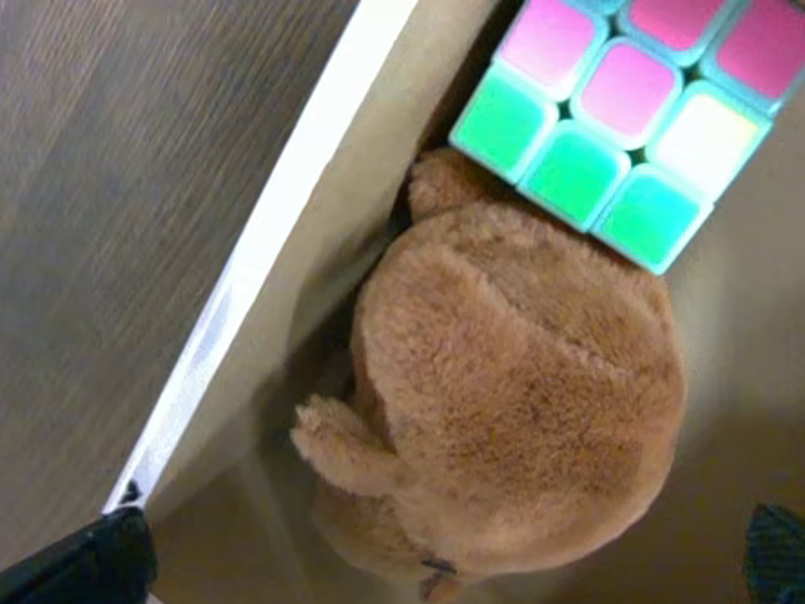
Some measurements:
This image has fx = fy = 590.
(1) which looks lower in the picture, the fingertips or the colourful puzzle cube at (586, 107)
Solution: the fingertips
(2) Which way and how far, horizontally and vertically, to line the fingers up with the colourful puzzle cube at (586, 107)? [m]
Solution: right: 0.032, up: 0.061
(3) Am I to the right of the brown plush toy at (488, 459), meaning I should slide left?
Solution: no
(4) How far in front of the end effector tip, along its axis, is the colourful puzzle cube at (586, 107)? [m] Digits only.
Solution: 0.061
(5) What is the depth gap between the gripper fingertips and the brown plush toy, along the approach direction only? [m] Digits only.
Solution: 0.025
